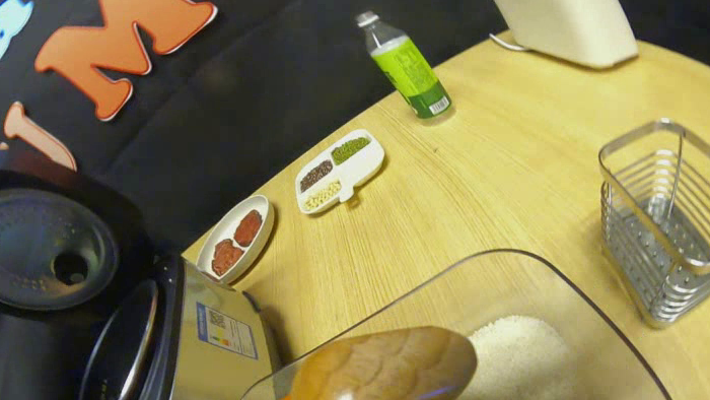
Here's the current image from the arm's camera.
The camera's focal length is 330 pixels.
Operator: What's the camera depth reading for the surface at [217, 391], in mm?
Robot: 167 mm
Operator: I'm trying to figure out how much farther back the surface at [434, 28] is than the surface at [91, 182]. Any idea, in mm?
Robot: 352 mm
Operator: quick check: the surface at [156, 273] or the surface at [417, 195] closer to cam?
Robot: The surface at [156, 273]
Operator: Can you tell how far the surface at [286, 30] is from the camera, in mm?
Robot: 518 mm
